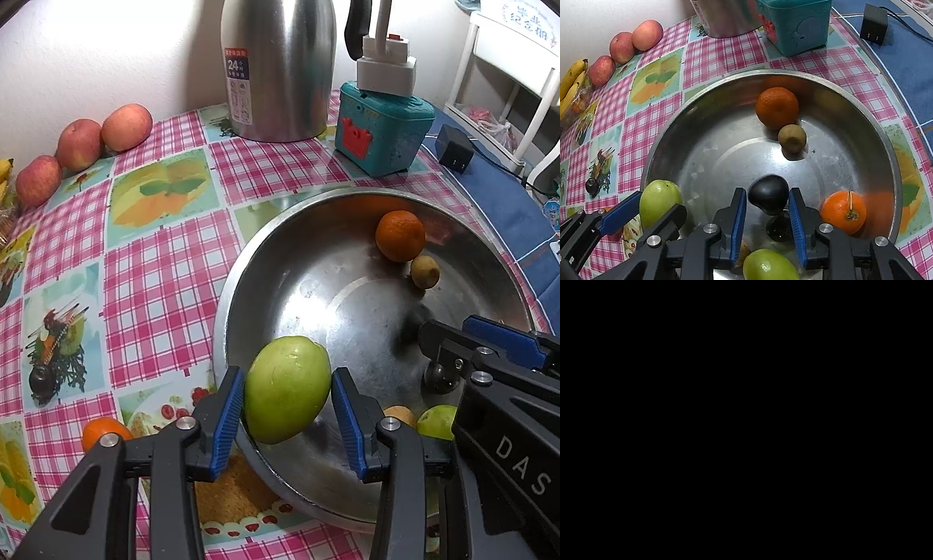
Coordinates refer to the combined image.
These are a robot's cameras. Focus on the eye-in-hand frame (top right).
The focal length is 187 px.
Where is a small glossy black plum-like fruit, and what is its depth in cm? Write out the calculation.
Location: (768, 194)
Opposite edges: (759, 208), (781, 176)
Size in pixels = sqrt((781 - 759)^2 + (208 - 176)^2) = 39 px
Real size ≈ 2.5 cm
Distance = focal length * real size / size in pixels = 187 * 2.5 / 39 = 12.0 cm
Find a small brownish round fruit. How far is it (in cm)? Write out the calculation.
Location: (791, 138)
Opposite edges: (786, 125), (799, 151)
Size in pixels = sqrt((799 - 786)^2 + (151 - 125)^2) = 29 px
Real size ≈ 2.5 cm
Distance = focal length * real size / size in pixels = 187 * 2.5 / 29 = 16.1 cm
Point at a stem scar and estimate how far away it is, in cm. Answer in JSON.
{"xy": [852, 214], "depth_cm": 11.8}
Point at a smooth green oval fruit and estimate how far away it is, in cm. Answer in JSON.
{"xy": [771, 276], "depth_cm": 10.8}
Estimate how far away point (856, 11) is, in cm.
25.2
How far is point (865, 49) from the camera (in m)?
0.212
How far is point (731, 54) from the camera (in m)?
0.244
